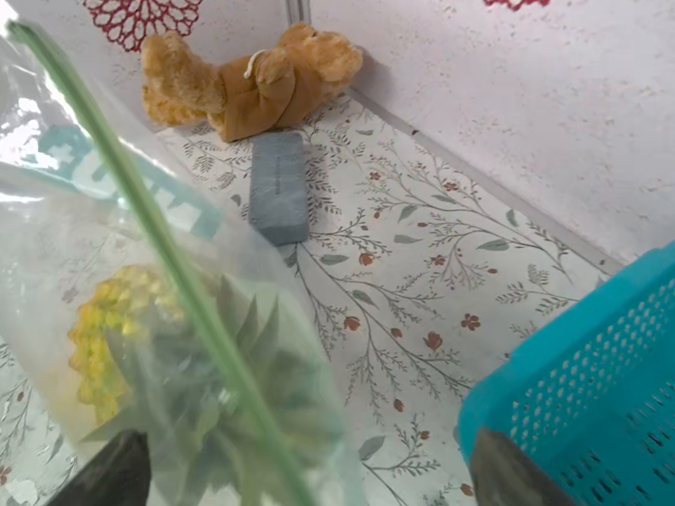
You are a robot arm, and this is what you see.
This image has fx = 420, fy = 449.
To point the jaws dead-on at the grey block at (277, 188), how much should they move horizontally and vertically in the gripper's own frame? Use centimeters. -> Go 4.3 cm left and 9.8 cm down.
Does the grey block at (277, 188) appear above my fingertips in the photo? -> Yes.
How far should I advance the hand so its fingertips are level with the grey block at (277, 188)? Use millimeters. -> The grey block at (277, 188) is 389 mm ahead.
